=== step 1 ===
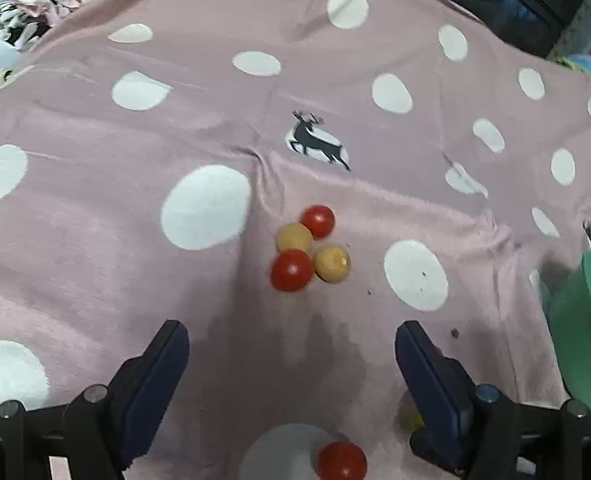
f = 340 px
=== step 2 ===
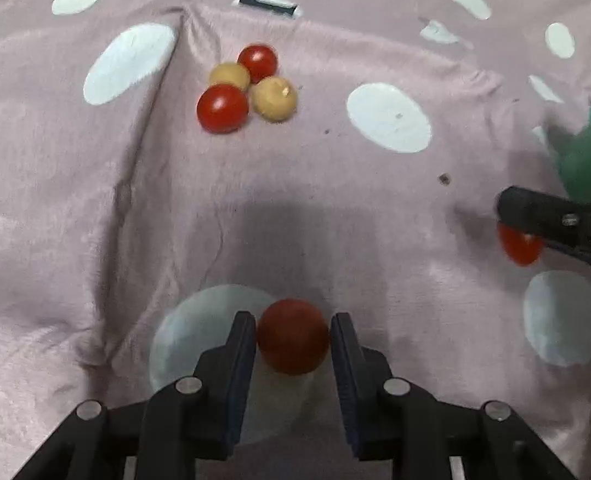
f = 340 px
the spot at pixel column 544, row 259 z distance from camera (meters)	0.19
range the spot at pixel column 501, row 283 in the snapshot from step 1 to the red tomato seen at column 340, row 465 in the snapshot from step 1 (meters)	0.23
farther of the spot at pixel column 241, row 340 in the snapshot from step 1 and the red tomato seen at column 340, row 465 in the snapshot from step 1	spot at pixel column 241, row 340 in the snapshot from step 1
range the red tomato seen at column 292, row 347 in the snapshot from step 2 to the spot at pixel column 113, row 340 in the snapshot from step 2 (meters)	0.07
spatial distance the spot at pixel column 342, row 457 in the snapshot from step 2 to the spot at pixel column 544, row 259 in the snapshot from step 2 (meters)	0.19
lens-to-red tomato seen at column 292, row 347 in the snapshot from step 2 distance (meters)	0.11
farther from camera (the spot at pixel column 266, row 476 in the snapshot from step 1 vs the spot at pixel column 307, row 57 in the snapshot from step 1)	spot at pixel column 307, row 57 in the snapshot from step 1
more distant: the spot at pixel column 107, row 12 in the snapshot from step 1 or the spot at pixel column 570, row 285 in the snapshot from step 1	spot at pixel column 107, row 12 in the snapshot from step 1
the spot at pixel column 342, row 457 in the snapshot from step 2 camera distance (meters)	0.12
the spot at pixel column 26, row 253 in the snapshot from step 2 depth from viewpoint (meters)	0.12
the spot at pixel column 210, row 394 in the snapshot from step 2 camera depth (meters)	0.08
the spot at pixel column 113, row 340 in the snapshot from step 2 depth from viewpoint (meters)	0.11
